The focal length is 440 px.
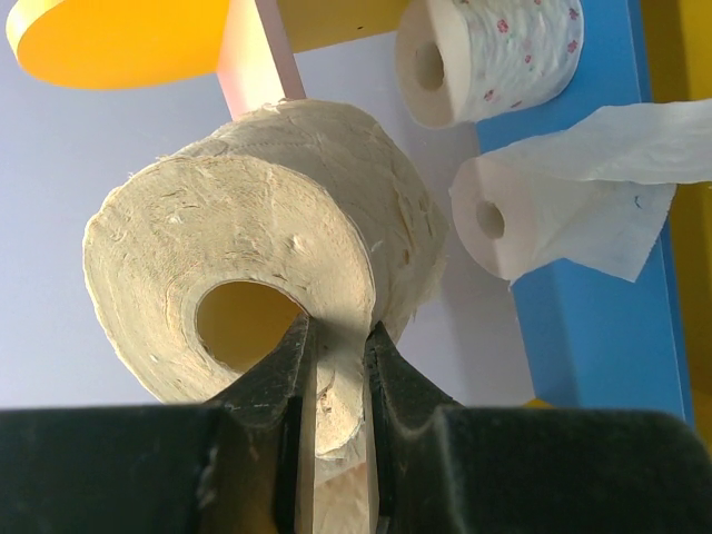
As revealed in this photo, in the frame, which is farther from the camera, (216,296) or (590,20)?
(590,20)

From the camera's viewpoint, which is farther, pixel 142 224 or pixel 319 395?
pixel 142 224

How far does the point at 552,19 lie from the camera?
0.328 m

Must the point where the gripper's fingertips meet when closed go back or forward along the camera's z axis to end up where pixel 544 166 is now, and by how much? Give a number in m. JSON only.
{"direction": "forward", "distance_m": 0.177}

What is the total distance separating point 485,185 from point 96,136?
1.450ft

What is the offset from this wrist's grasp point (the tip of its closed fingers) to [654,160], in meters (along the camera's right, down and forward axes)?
(0.201, -0.090, 0.130)

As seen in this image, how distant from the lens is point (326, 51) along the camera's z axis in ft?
1.927

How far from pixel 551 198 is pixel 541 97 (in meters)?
0.104

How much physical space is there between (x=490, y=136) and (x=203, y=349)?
435 millimetres

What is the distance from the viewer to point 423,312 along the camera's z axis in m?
0.683

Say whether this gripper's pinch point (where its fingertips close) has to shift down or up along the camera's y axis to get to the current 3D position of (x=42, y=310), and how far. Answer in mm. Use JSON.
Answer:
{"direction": "down", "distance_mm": 30}

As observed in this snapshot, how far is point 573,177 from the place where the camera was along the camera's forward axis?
30.4 cm

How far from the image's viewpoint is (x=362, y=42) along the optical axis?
59.7 centimetres

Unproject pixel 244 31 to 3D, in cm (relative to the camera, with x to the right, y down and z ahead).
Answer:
(-6.3, -14.5, 26.4)

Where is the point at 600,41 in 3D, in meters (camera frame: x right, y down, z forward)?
(0.194, -0.176, 0.332)

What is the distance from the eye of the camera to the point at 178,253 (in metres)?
0.129

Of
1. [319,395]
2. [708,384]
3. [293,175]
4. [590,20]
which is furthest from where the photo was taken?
[708,384]

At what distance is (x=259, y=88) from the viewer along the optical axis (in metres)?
0.279

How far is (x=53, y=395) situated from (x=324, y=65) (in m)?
0.545

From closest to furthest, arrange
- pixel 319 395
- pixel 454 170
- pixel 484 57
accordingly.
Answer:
1. pixel 319 395
2. pixel 484 57
3. pixel 454 170

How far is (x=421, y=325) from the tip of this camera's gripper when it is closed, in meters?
0.553

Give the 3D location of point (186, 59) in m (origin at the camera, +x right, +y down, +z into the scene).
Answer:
(-0.126, -0.164, 0.337)

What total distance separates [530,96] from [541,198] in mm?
99

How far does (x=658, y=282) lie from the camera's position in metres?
0.359

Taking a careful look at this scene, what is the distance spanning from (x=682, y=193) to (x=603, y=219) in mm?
191

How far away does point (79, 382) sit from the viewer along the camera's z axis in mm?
534

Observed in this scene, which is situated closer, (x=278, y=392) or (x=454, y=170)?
(x=278, y=392)
